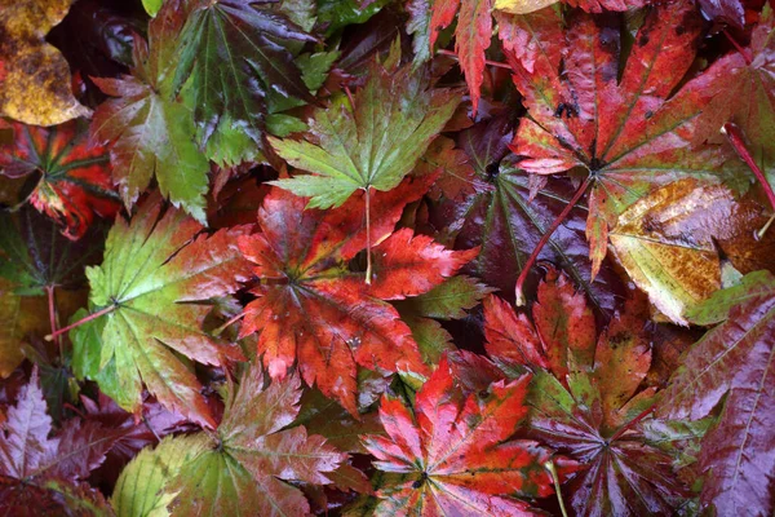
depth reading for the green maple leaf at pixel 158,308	0.34m
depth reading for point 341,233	0.32m
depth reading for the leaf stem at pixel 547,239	0.30m
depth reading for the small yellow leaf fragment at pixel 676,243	0.29m
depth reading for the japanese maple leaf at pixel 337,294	0.31m
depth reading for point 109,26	0.38m
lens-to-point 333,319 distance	0.31m
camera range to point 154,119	0.36m
